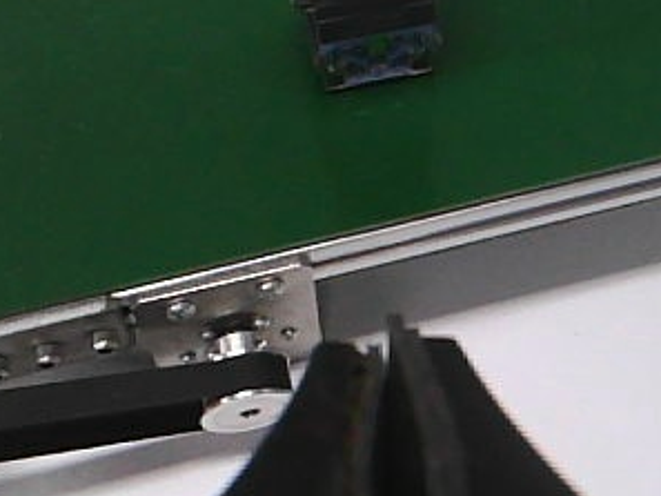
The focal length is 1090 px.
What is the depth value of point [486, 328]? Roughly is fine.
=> 355 mm
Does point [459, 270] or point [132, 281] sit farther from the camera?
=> Point [459, 270]
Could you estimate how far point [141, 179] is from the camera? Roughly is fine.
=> 306 mm
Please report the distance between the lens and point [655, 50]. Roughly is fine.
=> 313 mm
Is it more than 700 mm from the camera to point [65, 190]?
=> No
